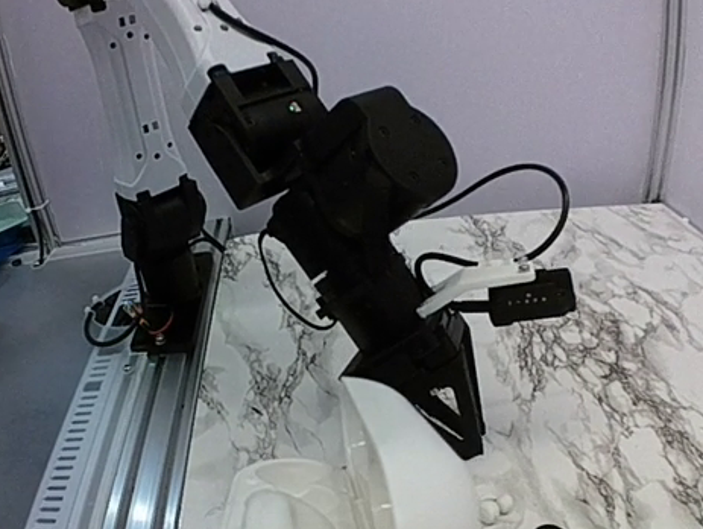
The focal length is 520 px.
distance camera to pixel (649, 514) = 30.9 cm
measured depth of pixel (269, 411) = 42.4 cm
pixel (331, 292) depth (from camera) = 32.0 cm
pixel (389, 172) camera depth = 25.1 cm
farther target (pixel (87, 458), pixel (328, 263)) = pixel (87, 458)
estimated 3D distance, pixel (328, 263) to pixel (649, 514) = 29.2 cm
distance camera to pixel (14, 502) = 33.0 cm
